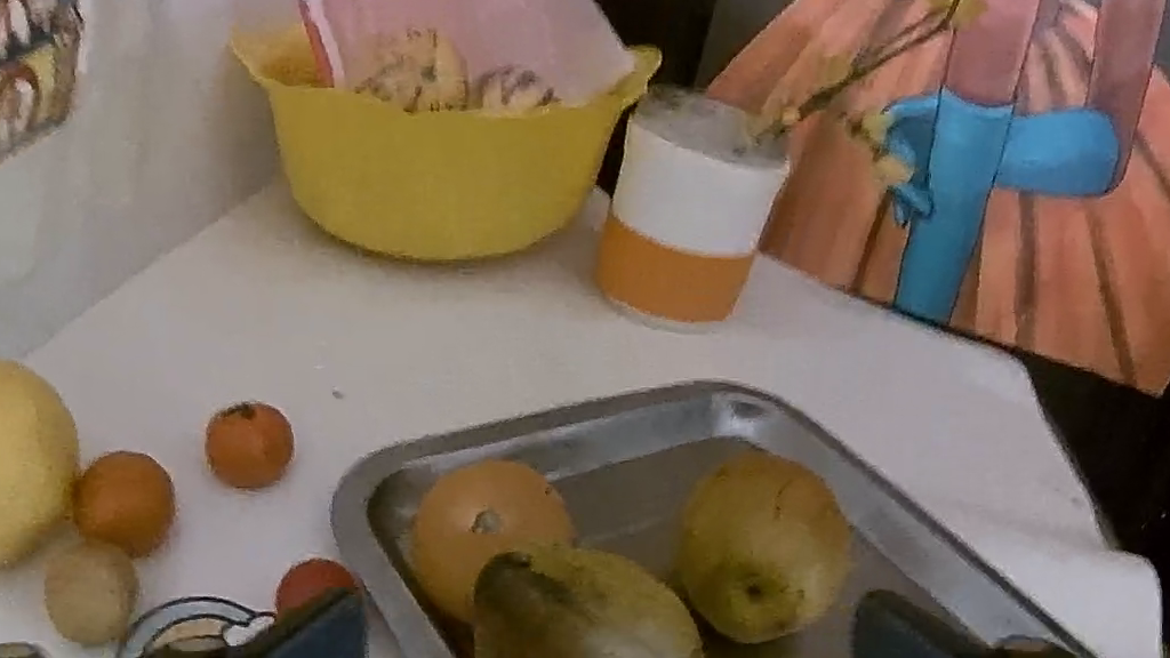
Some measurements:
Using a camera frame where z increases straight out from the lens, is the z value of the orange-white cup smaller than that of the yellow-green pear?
No.
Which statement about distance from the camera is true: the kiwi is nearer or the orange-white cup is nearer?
The kiwi is nearer.
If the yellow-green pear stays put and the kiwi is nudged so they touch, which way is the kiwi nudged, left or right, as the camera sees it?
Right.
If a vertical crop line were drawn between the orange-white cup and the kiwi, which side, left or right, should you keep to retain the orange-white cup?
Right.
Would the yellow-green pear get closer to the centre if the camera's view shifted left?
No.
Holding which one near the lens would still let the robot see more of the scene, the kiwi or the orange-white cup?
The kiwi.
